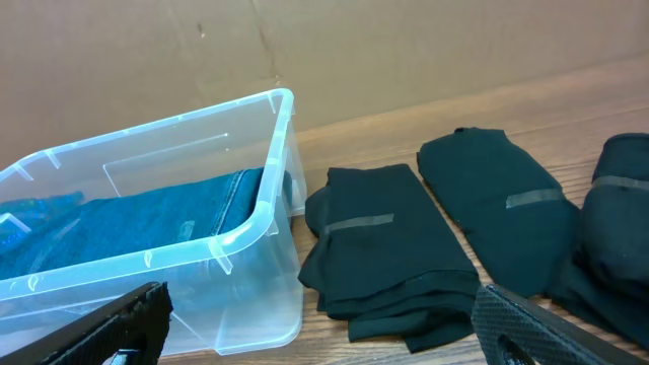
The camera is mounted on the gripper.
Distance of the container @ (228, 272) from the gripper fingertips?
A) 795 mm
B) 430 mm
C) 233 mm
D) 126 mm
D) 126 mm
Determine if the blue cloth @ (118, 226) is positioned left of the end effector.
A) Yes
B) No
A) Yes
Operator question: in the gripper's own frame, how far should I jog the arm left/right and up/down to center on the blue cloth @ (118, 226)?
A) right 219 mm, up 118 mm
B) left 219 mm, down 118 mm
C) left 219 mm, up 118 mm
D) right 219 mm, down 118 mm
B) left 219 mm, down 118 mm
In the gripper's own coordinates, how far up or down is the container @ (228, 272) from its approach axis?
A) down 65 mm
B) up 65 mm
A) down 65 mm
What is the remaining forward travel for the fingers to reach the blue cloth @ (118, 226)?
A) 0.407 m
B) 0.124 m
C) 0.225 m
C) 0.225 m
